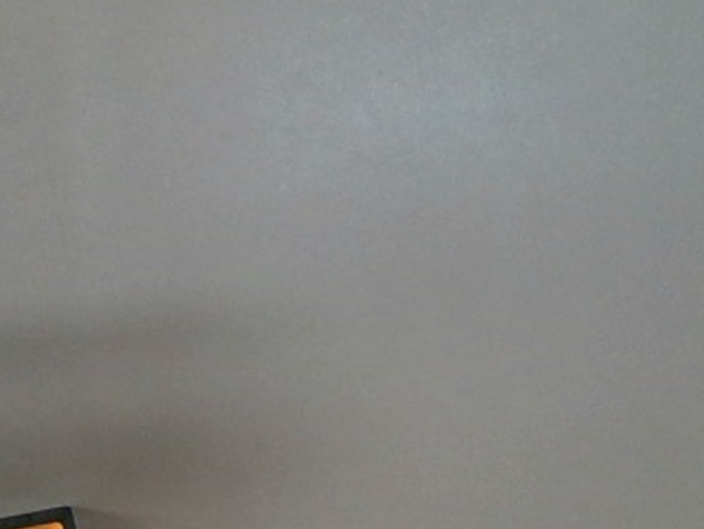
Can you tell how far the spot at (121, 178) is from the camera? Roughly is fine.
56 cm
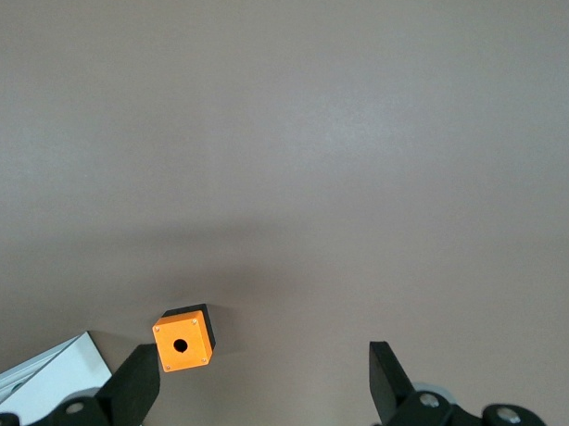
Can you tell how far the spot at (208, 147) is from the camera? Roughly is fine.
57 cm
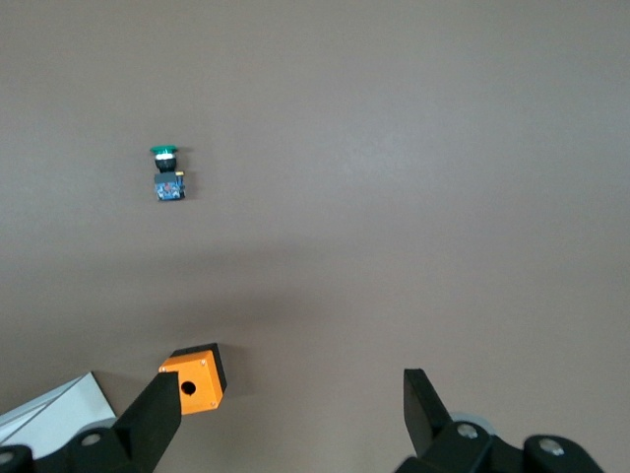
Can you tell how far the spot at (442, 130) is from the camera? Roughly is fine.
57 cm
